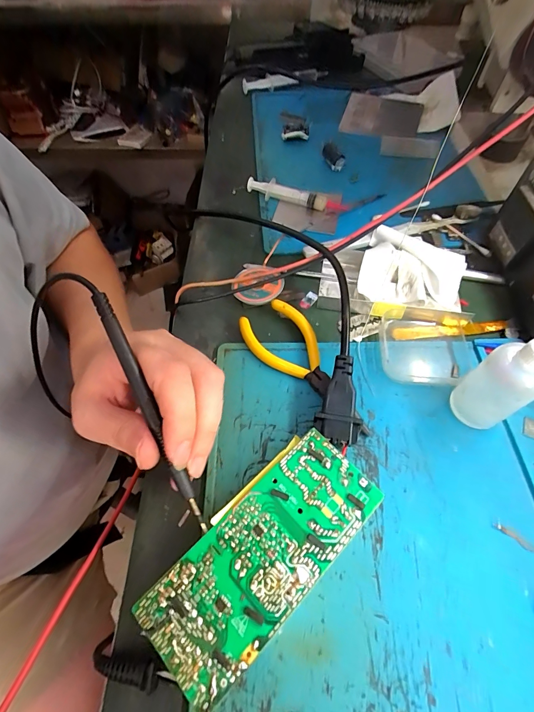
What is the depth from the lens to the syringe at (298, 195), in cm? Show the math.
Edges: (246, 184), (348, 209)
Physical span across the view ≈ 11.5 cm
Apparent span = sqrt((348 - 246)^2 + (209 - 184)^2) = 105 px
Focal length ≈ 340 px
Depth = focal length * physical span / apparent span = 340 * 11.5 / 105 = 37.2 cm
